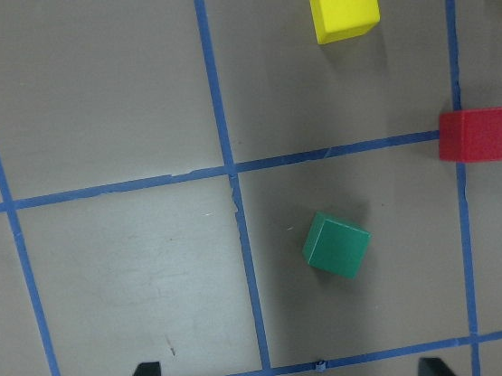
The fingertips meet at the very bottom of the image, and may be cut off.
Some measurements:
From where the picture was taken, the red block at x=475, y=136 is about 390 mm away.
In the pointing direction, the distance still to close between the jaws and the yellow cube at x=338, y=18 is 233 mm.
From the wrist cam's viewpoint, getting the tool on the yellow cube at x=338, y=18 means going up.
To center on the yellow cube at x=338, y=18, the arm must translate right.
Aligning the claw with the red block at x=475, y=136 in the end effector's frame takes 194 mm to the right and 110 mm up.
